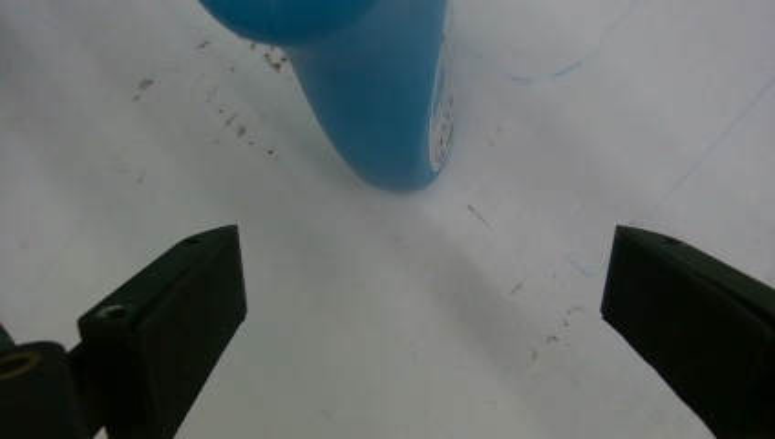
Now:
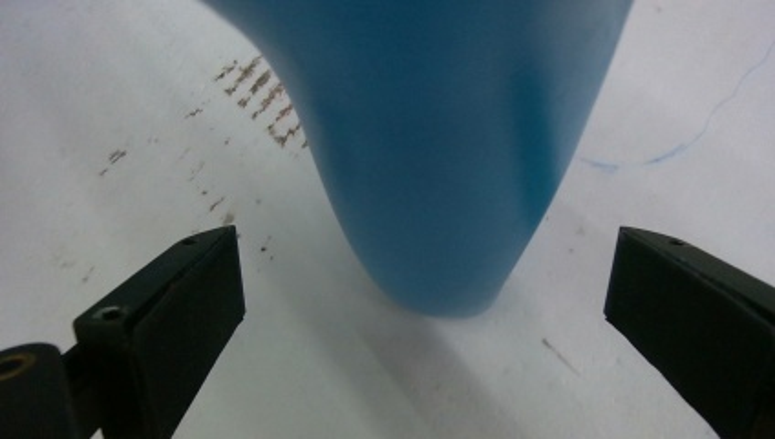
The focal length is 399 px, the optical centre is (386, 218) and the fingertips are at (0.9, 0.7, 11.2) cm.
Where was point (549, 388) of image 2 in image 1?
[470, 236]
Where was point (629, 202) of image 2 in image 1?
[538, 108]
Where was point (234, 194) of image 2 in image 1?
[244, 111]
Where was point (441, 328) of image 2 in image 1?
[399, 201]
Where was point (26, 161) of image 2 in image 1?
[72, 91]
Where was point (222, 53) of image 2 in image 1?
out of view
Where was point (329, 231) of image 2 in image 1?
[318, 137]
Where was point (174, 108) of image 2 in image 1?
[186, 40]
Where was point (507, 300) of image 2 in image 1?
[444, 180]
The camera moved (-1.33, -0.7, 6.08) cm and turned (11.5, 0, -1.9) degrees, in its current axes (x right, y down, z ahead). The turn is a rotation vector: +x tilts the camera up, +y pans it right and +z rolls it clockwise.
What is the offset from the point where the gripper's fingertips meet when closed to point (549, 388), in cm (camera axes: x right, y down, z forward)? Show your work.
Same point in image 1: (470, 236)
Lens distortion: small
With the camera's turn undone = (470, 236) rotated by (-11.5, 0, 1.9) degrees = (471, 321)
Parallax in x = 471 - 549 = -78 px
Pixels from centre = 471 - 386 = 85 px
Depth = (focal length × move right - pixels from centre × move ahead) / parallax = (399 × (-1.33) - 85 × 6.08) / (-78) = (-530.67 - 516.8) / (-78) = -1047.47 / (-78) = 13.4 cm
Right of the camera = (x - centre x) × depth / focal length = (549 - 386) × 13.4 / 399 = 5.5 cm
Down from the camera = (y - centre y) × depth / focal length = (388 - 218) × 13.4 / 399 = 5.7 cm
From the fingertips = (right, down, depth) - fingertips = (5.5, 5.7, 13.4) - (0.9, 0.7, 11.2) = (4.6, 5.0, 2.2) cm
Between the fingers? no
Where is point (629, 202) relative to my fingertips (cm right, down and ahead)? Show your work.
Same point in image 1: (538, 108)
Lens distortion: small
With the camera's turn undone = (538, 108) rotated by (-11.5, 0, 1.9) degrees = (535, 196)
Parallax in x = 535 - 629 = -94 px
Pixels from centre = 535 - 386 = 149 px
Depth = (focal length × move right - pixels from centre × move ahead) / parallax = (399 × (-1.33) - 149 × 6.08) / (-94) = (-530.67 - 905.92) / (-94) = -1436.59 / (-94) = 15.3 cm
Right of the camera = (x - centre x) × depth / focal length = (629 - 386) × 15.3 / 399 = 9.3 cm
Down from the camera = (y - centre y) × depth / focal length = (202 - 218) × 15.3 / 399 = -0.6 cm
From the fingertips = (right, down, depth) - fingertips = (9.3, -0.6, 15.3) - (0.9, 0.7, 11.2) = (8.4, -1.3, 4.1) cm
Between the fingers? no
